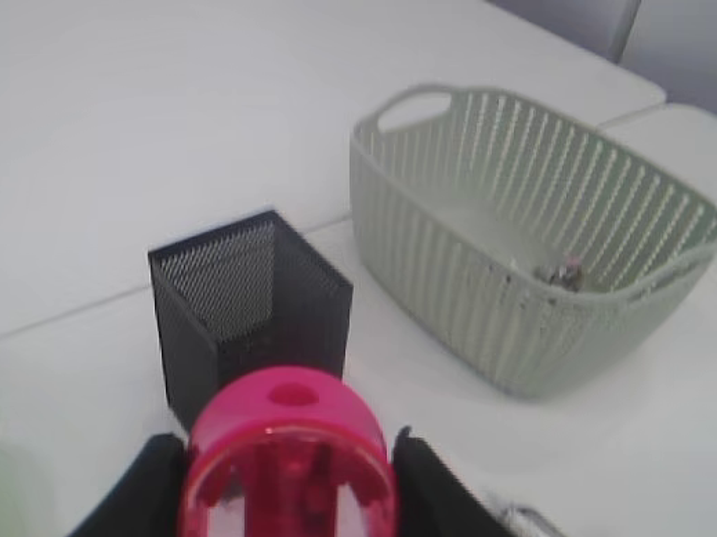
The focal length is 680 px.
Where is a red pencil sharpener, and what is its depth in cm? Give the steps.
Pixel: (289, 507)
Endpoints: (184, 490), (395, 490)
Span in the image = 395 − 184 = 211 px
Actual span ≈ 3.3 cm
Distance from the camera = focal length × actual span ÷ span in the image = 680 × 3.3 ÷ 211 = 10.6 cm
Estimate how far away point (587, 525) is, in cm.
34.3
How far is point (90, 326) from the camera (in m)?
0.440
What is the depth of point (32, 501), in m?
0.346
